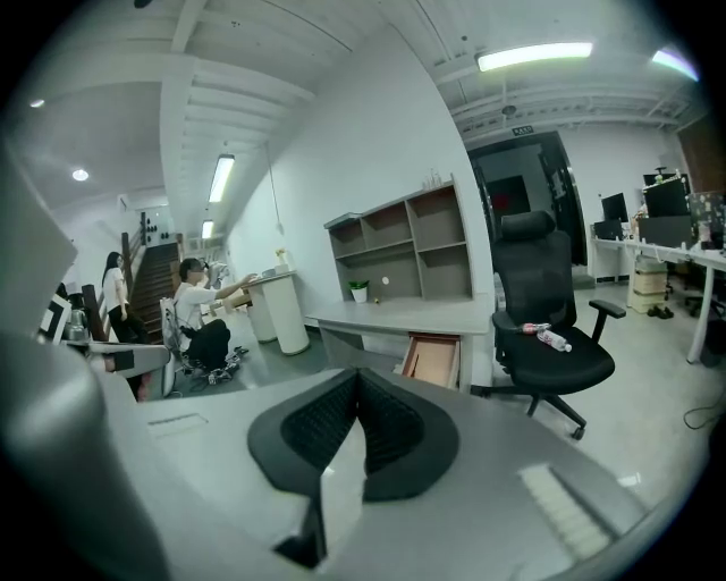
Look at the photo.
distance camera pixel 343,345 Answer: About 1.24 m
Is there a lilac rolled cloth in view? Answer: No
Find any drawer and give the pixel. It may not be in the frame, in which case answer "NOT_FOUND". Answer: 433,360
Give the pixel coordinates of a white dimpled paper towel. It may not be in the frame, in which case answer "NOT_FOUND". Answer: NOT_FOUND
